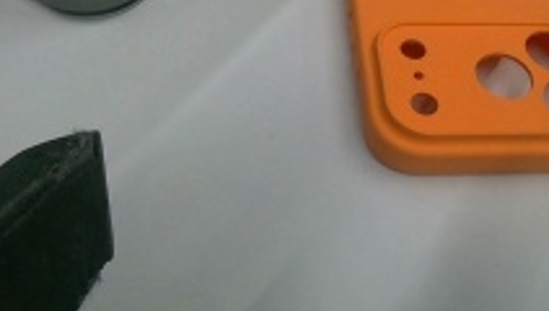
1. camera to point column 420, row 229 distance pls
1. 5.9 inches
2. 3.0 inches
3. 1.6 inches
1
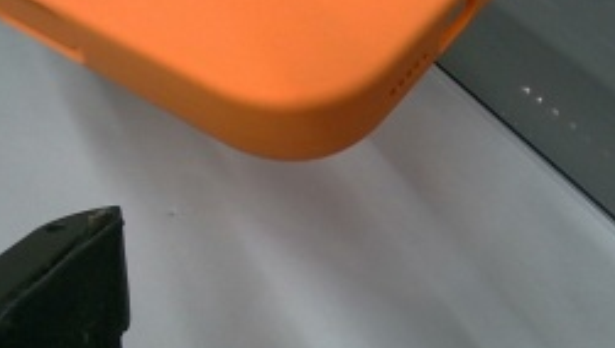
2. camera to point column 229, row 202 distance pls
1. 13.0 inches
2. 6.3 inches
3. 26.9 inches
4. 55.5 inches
2
